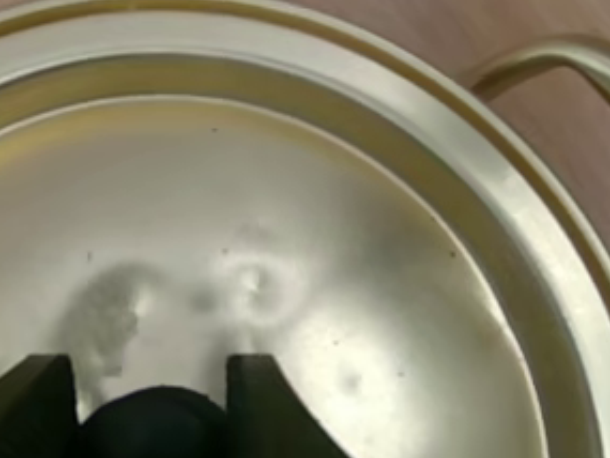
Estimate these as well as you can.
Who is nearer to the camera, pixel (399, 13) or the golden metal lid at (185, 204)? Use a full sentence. Weighing pixel (399, 13) against the golden metal lid at (185, 204) for camera distance, the nearer is the golden metal lid at (185, 204).
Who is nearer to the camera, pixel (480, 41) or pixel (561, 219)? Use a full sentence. Weighing pixel (480, 41) against pixel (561, 219) for camera distance, the nearer is pixel (561, 219).
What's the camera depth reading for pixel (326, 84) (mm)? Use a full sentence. In this image, the depth of pixel (326, 84) is roughly 165mm.
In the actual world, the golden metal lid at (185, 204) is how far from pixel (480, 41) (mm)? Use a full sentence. The vector from the golden metal lid at (185, 204) to pixel (480, 41) has a length of 126mm.
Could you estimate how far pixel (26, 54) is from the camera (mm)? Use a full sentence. Pixel (26, 54) has a depth from the camera of 154mm.
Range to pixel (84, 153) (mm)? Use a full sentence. Looking through the camera, pixel (84, 153) is about 161mm away.
